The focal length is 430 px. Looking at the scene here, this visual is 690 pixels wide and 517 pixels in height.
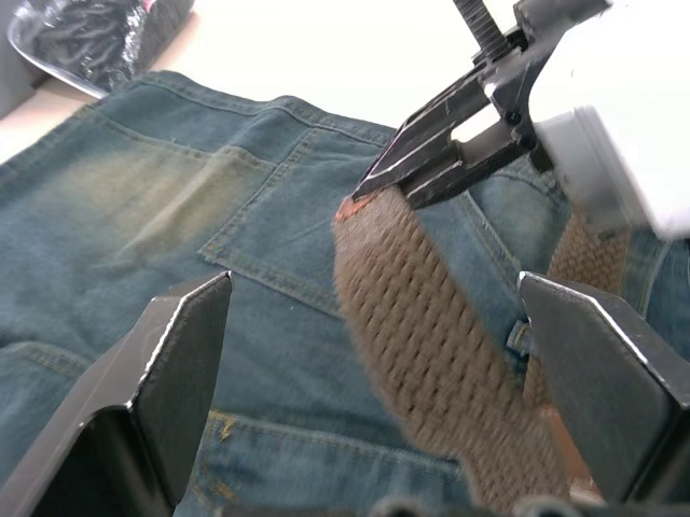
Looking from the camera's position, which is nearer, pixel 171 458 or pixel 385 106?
pixel 171 458

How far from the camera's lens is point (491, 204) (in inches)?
10.67

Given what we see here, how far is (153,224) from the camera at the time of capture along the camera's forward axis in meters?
0.296

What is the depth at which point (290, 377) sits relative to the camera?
0.217 m

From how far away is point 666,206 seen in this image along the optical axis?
86 millimetres

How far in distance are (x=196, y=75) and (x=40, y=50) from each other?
0.139m

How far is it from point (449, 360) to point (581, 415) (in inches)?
1.69

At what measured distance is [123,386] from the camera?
0.061 meters

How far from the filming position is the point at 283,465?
0.621ft

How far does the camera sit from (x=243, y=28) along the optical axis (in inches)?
19.01

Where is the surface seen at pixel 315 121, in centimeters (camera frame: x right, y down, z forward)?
(-2.3, -11.1, 34.6)

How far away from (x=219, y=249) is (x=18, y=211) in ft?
0.566

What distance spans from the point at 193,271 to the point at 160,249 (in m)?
0.036

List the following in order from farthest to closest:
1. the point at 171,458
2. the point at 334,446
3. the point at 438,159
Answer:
the point at 334,446 > the point at 438,159 > the point at 171,458

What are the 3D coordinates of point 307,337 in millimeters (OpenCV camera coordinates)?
(-19, 43, 229)

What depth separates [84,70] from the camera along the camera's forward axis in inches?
15.63

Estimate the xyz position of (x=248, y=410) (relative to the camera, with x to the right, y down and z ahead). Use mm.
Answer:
(-46, 75, 208)

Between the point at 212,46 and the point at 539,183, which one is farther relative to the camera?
the point at 212,46

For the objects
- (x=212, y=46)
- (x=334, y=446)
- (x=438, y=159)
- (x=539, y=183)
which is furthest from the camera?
(x=212, y=46)

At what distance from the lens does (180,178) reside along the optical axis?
32.2 centimetres

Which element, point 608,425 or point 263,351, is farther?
point 263,351

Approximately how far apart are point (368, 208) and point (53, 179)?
0.292m

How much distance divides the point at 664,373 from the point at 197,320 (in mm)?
77
